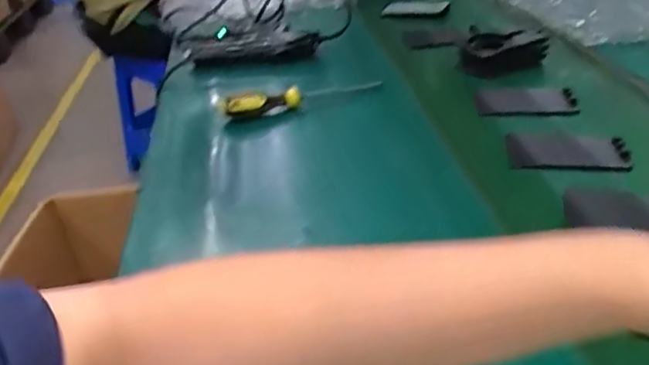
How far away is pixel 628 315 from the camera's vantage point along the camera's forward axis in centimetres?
23.3

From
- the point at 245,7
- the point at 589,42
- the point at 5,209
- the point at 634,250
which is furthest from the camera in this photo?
the point at 5,209

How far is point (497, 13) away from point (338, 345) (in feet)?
3.42

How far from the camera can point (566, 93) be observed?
0.77m

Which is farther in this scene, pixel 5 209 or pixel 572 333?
pixel 5 209

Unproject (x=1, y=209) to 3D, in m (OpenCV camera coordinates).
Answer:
(-0.993, 0.082, 1.841)

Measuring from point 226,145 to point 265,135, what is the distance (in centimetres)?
5.5

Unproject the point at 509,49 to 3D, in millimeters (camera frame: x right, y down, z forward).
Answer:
(260, -187, 841)

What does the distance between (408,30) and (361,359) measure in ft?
3.23

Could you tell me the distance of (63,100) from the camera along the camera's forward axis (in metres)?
2.71

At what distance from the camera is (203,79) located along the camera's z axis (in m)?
0.92

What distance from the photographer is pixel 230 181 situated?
850 mm

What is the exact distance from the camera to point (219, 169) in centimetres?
82.6

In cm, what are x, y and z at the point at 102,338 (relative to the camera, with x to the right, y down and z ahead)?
(-9.4, 6.6, 25.2)

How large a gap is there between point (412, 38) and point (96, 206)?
25.36 inches

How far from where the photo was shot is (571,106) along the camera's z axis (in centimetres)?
74.5

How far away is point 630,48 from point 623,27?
5.2 cm

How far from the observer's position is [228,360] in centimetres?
25.3

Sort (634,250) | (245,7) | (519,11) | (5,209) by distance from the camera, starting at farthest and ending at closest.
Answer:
(5,209) → (245,7) → (519,11) → (634,250)

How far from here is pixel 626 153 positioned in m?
0.65

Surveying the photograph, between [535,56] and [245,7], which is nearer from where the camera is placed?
[535,56]

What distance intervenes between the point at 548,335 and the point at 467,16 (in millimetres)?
989

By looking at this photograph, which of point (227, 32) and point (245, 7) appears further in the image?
point (245, 7)
